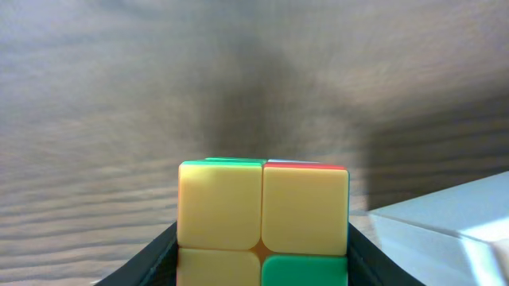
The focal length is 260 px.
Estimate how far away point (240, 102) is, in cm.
21.3
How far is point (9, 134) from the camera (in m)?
0.222
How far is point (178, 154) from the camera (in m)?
0.208
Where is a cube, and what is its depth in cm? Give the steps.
Pixel: (209, 267)
Endpoints: (178, 267), (259, 267)
Span in pixels = 259 - 178 = 81 px
Real span ≈ 2.5 cm
Depth = focal length · real span / span in pixels = 260 · 2.5 / 81 = 8.0 cm
